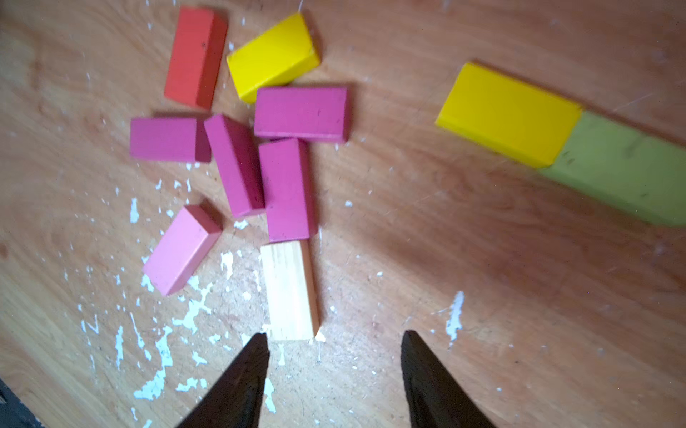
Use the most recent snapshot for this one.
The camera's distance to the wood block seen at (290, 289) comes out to 16.2 cm.
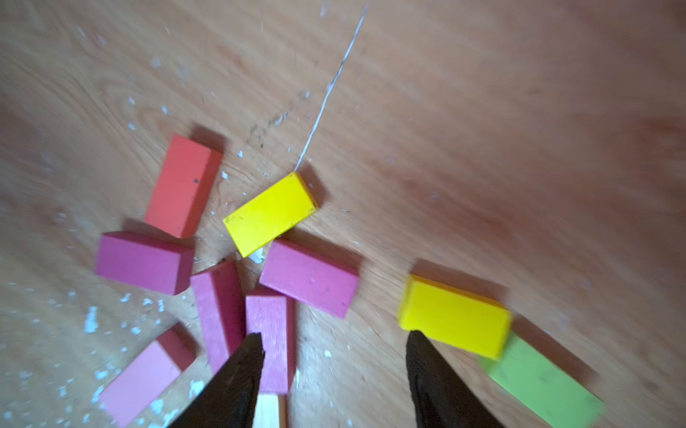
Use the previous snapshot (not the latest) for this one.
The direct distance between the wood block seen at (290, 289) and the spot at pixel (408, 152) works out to 11.4 cm.
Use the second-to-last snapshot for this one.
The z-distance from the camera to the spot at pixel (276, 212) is 16.1 cm.
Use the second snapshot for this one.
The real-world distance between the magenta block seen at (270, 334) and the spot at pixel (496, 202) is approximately 17.1 cm.
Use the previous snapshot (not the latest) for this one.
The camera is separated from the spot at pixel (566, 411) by 13.3 cm.
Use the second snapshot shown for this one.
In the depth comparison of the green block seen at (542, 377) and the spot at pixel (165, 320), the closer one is the green block seen at (542, 377).
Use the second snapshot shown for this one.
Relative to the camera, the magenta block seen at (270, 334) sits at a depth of 16.1 cm.
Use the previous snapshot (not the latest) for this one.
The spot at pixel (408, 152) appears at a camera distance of 15.3 cm.
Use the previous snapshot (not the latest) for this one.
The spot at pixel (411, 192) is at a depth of 15.2 cm.
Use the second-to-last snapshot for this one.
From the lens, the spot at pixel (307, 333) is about 16.0 cm away.
